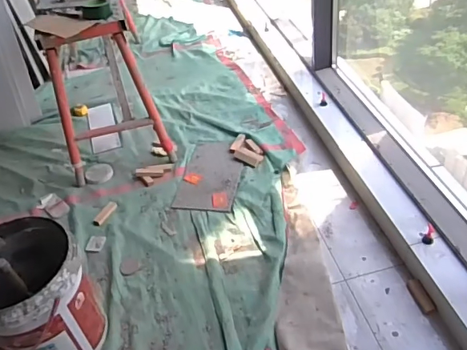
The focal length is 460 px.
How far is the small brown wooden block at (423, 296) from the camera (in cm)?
133.6
